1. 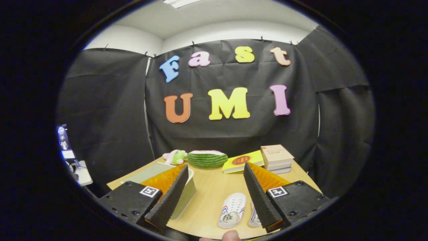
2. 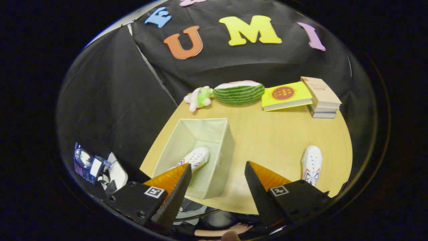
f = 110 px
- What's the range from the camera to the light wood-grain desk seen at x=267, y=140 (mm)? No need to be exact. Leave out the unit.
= 395
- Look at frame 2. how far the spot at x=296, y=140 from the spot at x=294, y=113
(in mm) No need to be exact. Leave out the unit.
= 184
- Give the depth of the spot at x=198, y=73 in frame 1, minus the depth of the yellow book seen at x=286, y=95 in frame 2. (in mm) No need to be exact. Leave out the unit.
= 447
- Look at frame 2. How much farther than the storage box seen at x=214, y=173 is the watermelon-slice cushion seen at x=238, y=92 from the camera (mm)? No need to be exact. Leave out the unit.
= 275
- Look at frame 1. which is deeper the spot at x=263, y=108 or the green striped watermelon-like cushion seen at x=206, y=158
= spot at x=263, y=108
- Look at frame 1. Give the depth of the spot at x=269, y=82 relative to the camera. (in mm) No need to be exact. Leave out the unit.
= 774
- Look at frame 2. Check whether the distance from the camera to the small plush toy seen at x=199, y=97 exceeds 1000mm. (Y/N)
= N
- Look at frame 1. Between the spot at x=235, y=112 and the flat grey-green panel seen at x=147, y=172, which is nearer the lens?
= flat grey-green panel seen at x=147, y=172
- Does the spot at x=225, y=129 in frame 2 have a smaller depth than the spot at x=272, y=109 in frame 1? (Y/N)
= Y
